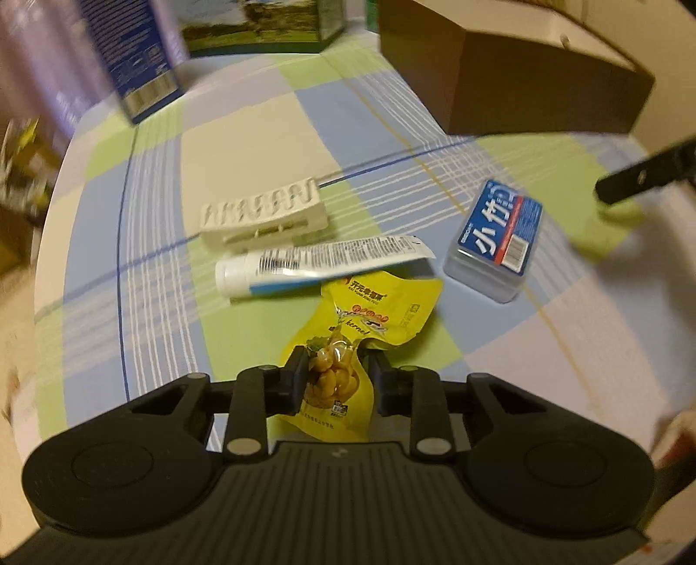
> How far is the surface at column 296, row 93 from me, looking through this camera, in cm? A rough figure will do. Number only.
35
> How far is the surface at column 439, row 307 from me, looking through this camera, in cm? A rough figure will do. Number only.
21
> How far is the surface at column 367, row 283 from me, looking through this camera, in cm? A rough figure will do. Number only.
19
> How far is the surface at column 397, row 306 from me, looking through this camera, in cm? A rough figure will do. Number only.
17
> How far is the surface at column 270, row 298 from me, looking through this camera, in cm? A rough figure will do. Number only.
22
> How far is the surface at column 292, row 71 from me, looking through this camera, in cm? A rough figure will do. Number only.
39
